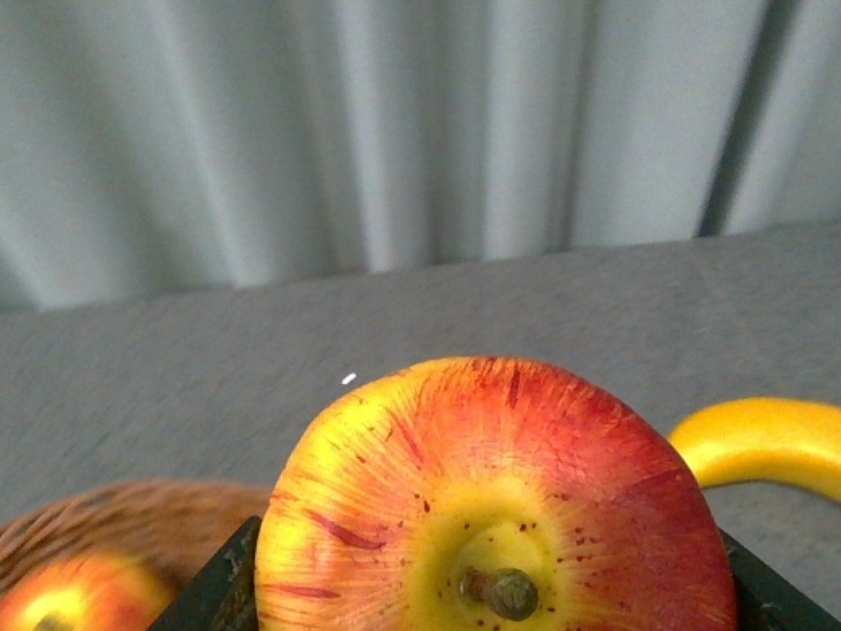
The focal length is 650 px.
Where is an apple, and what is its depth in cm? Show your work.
Position in the image: (493, 573)
Endpoints: (257, 561), (727, 561)
Size in the image = 727 - 257 = 470 px
True size: about 6.0 cm
Distance = focal length * true size / size in the image = 650 * 6.0 / 470 = 8.3 cm
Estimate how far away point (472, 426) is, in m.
0.082
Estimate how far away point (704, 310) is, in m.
0.429
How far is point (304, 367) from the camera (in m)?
0.412
